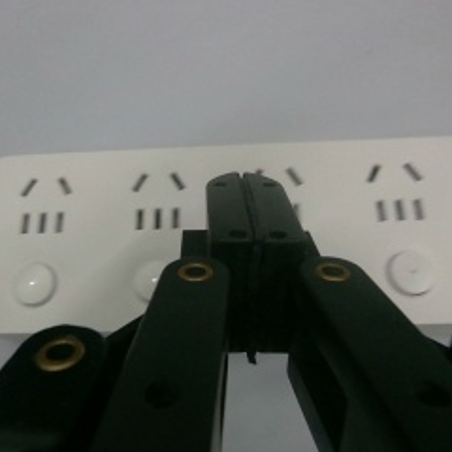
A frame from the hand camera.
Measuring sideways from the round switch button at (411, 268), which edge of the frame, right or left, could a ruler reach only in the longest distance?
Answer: left
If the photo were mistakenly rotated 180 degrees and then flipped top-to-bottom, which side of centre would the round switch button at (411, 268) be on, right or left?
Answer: left
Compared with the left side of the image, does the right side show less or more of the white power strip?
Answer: more
